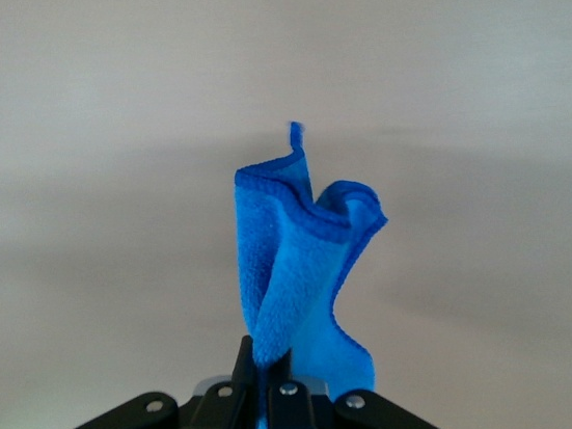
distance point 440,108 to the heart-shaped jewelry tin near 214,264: can't see any heart-shaped jewelry tin
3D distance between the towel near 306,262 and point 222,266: 30 centimeters
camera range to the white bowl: not found
